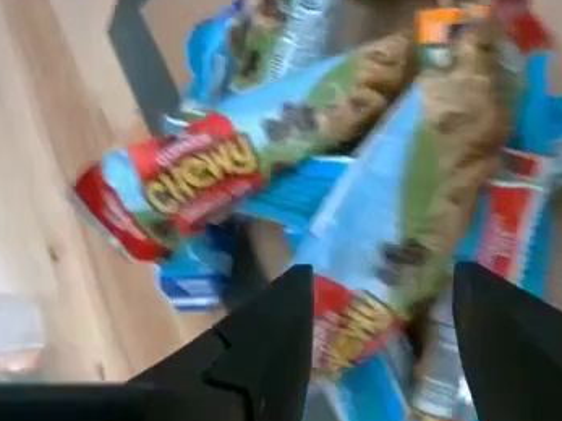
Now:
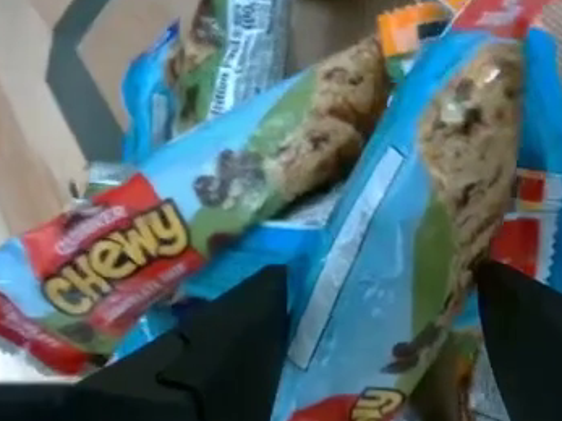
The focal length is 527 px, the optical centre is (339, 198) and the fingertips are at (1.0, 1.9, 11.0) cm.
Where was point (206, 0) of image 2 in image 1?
out of view
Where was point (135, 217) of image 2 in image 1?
[217, 143]
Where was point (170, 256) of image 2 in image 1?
[242, 175]
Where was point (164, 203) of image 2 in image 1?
[240, 135]
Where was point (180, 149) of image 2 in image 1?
[251, 97]
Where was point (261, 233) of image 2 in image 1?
[310, 165]
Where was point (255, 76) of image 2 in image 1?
[310, 48]
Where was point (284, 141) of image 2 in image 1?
[333, 101]
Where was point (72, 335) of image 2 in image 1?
[155, 230]
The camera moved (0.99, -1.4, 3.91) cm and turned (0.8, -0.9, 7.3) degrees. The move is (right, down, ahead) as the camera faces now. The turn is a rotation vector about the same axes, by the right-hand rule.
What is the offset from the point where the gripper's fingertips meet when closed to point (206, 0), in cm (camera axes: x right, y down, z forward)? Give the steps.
Same point in image 1: out of view, so can't triangulate
Depth by eye ~ 15.1 cm
Right of the camera = (x - centre x) * depth / focal length = (206 - 339) * 15.1 / 527 = -3.8 cm
Down from the camera = (y - centre y) * depth / focal length = (0 - 198) * 15.1 / 527 = -5.7 cm
From the fingertips = (right, down, depth) - fingertips = (-3.8, -5.7, 15.1) - (1.0, 1.9, 11.0) = (-4.8, -7.6, 4.1) cm
Would closing now pinch that exact spot? no
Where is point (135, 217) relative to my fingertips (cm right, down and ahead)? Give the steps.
Same point in image 1: (217, 143)
Lens distortion: small
Corrected for the turn = (217, 143) rotated by (-0.8, 0.9, -7.3) degrees = (220, 166)
Parallax in x = 220 - 135 = 85 px
Pixels from centre = 220 - 339 = -119 px
Depth = (focal length * move right - pixels from centre * move ahead) / parallax = (527 * 0.99 - (-119) * 3.91) / 85 = (521.73 - (-465.29)) / 85 = 987.02 / 85 = 11.6 cm
Right of the camera = (x - centre x) * depth / focal length = (135 - 339) * 11.6 / 527 = -4.5 cm
Down from the camera = (y - centre y) * depth / focal length = (217 - 198) * 11.6 / 527 = 0.4 cm
From the fingertips = (right, down, depth) - fingertips = (-4.5, 0.4, 11.6) - (1.0, 1.9, 11.0) = (-5.5, -1.5, 0.6) cm
Would closing now pinch that exact spot? no
